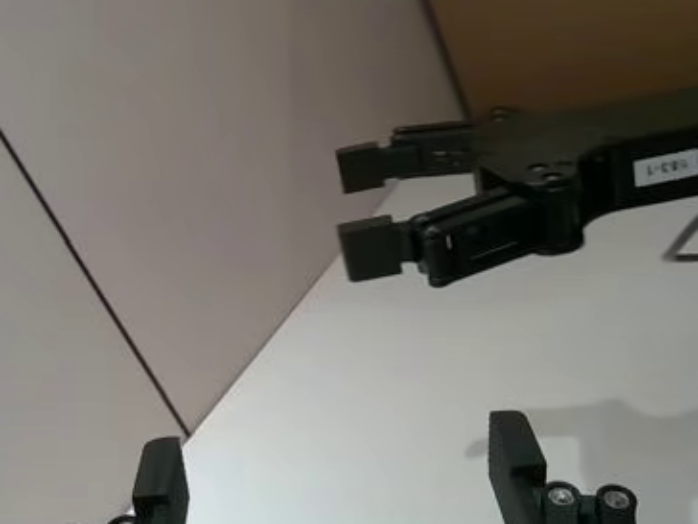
Q1. How far does point [102, 250] lie from the point of view of this shot? In mm, please.
A1. 522 mm

Q2. Is point [110, 453] less than 680 mm away from where the picture was taken? (yes/no)
A2. yes

Q3. I'd like to know the distance between point [144, 327] and point [163, 215]. In mm, please.
A3. 85 mm

Q4. Which of point [564, 357] or point [163, 215] is the shorter distance from the camera?
A4. point [564, 357]

Q5. camera to point [144, 327] distance pls
In mm, please.
A5. 548 mm

Q6. the depth at point [79, 98]? In mm, please.
A6. 511 mm

Q7. How far would I have to move to get from point [273, 14] to point [79, 98] in a straight line? In mm, please.
A7. 236 mm

Q8. If I'm looking through this camera, how far away is point [273, 14]? In mm, please.
A8. 680 mm

